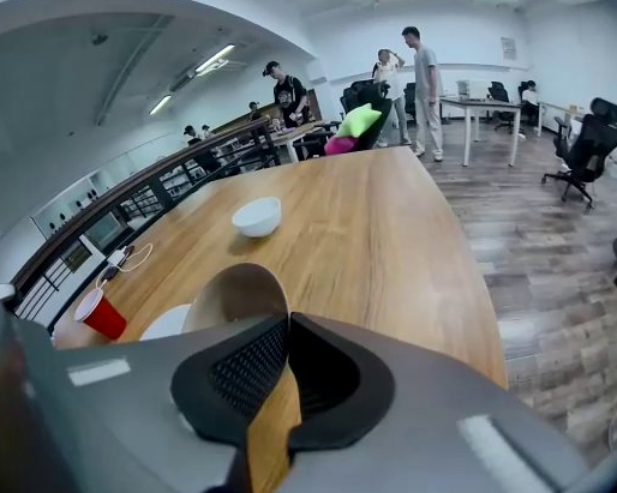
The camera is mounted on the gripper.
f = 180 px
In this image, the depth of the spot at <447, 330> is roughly 16 cm.
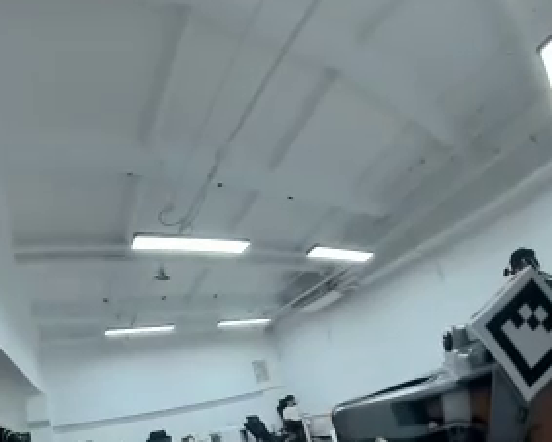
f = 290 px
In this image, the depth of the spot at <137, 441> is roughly 423 cm.
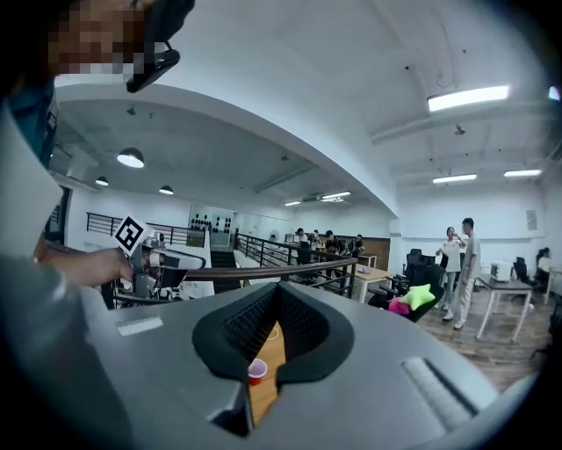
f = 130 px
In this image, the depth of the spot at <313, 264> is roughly 131 cm.
